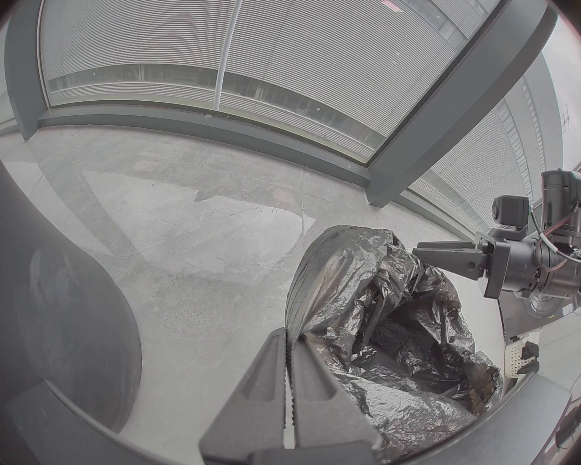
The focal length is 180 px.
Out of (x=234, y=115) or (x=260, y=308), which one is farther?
(x=234, y=115)

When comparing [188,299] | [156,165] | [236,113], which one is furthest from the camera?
[236,113]

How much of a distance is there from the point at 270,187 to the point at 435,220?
0.867m

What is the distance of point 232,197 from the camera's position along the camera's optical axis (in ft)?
1.321

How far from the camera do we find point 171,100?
0.412 meters

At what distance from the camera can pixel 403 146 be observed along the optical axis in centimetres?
48.0

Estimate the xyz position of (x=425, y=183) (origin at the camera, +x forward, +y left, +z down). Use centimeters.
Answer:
(68.6, -61.7, -22.8)

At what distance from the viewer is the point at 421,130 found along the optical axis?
0.412 metres

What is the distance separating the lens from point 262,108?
474 millimetres

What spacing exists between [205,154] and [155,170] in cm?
14.0

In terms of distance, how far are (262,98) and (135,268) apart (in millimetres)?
535

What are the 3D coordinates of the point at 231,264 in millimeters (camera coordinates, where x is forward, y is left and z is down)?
(327, 113, 61)

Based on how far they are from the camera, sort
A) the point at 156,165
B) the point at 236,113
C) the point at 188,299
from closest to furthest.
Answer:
the point at 188,299, the point at 156,165, the point at 236,113

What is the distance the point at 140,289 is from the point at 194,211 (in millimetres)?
189

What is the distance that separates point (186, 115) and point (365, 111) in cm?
54.3

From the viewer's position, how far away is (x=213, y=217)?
14.16 inches

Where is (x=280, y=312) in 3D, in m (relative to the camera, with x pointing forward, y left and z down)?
(0.318, 0.019, 0.151)

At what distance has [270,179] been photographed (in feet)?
1.562

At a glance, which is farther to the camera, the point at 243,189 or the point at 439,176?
the point at 439,176

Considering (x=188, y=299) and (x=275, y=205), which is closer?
(x=188, y=299)

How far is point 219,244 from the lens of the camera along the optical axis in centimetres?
33.6

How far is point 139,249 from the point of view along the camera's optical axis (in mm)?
267

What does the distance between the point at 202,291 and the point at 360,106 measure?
63.3 centimetres
